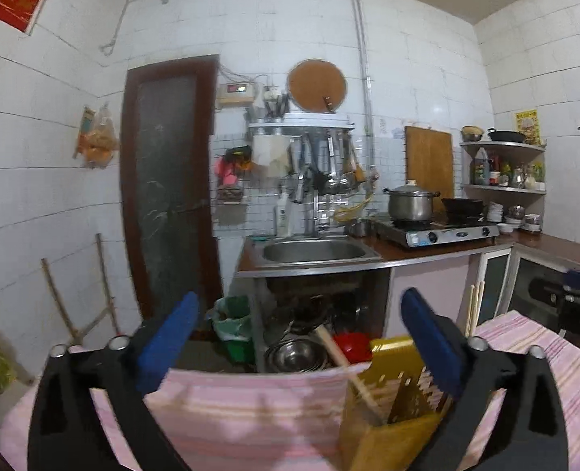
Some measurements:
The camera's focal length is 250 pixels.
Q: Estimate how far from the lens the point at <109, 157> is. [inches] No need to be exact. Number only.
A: 49
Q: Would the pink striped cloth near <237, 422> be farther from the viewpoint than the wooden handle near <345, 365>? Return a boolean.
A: True
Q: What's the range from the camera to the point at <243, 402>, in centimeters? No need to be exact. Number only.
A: 31
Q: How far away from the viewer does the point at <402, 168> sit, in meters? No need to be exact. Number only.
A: 1.48
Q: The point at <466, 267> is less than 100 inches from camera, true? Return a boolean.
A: True
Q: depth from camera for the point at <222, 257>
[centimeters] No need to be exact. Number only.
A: 147
